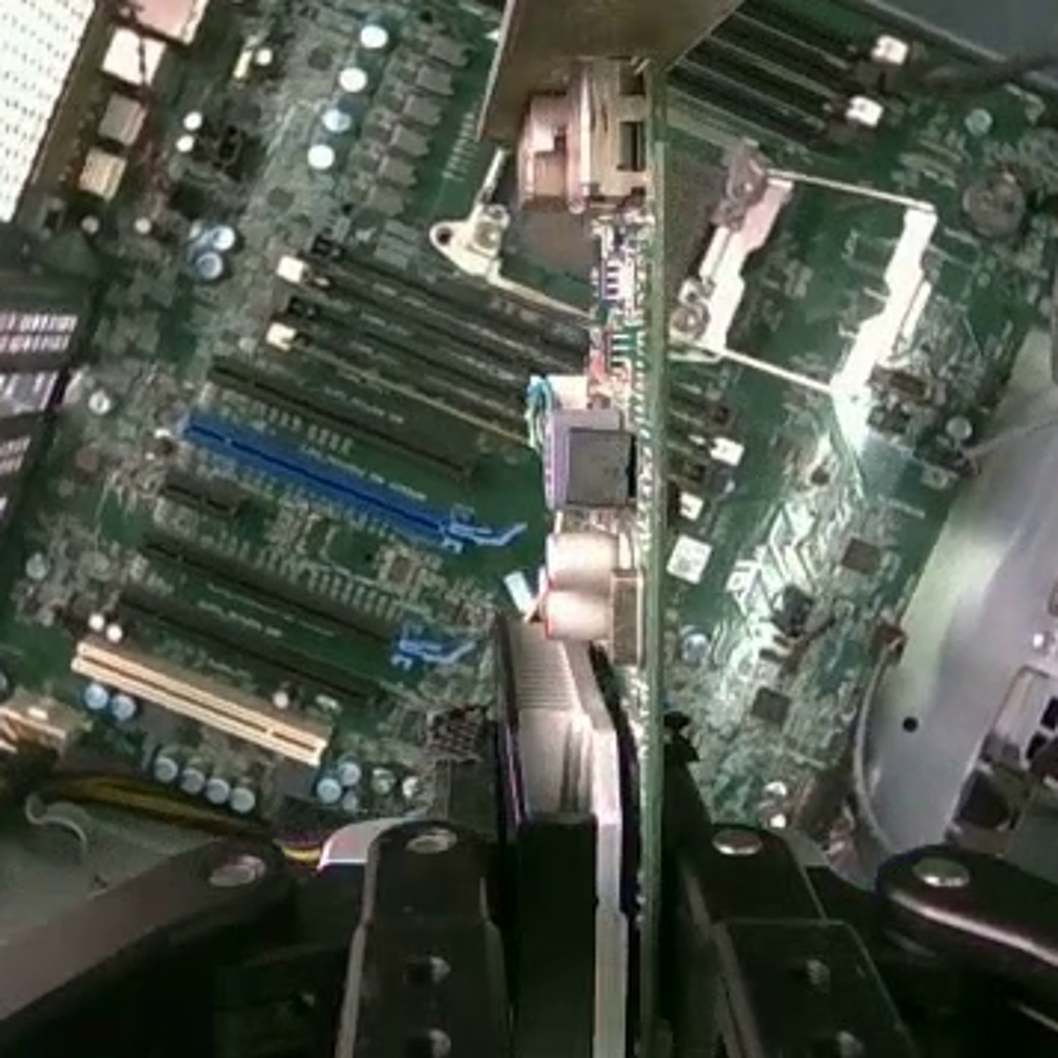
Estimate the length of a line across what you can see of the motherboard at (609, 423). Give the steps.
Real size ≈ 30.6 cm
Edge pixels: (41, 194), (928, 552)
Apparent size = √((928 - 41)² + (552 - 194)²) = 957 px
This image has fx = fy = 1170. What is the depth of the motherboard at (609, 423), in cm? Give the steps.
Depth = focal length × real size / apparent size = 1170 × 30.6 / 957 = 37.4 cm
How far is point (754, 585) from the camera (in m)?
0.387
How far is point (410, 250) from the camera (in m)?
0.378
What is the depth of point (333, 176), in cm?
37.4
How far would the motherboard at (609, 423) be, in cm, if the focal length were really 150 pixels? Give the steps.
Depth = focal length × real size / apparent size = 150 × 30.6 / 957 = 4.8 cm
